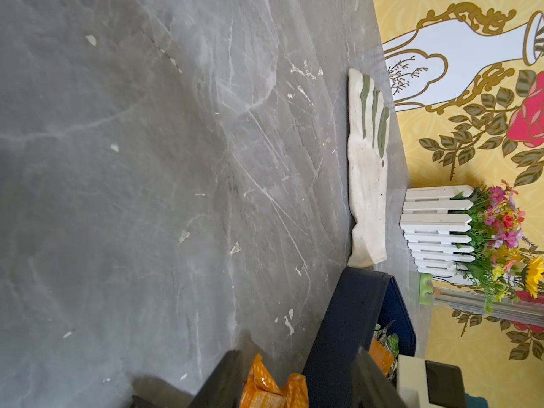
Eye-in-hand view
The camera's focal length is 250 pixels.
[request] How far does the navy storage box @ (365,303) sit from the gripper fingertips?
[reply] 21.2 centimetres
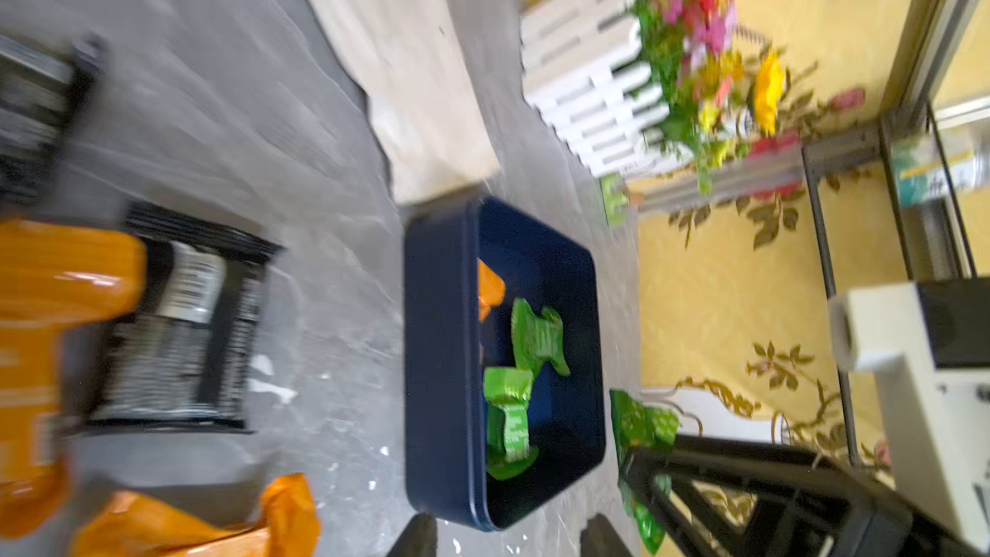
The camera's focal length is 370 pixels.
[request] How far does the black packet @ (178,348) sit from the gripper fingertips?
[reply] 12.9 centimetres
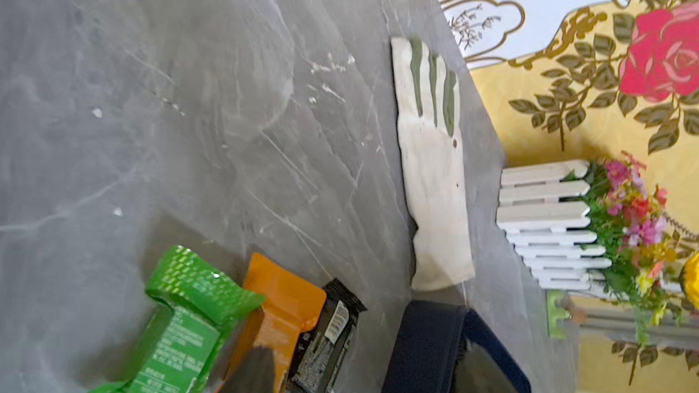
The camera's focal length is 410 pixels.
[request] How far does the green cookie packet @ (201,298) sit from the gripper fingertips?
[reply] 15.7 centimetres
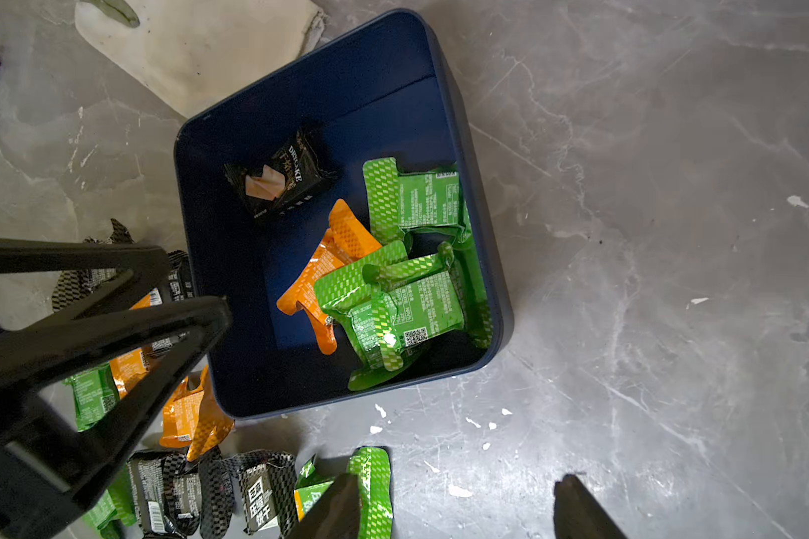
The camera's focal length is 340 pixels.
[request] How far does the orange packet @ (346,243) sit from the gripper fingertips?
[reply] 18.3 centimetres
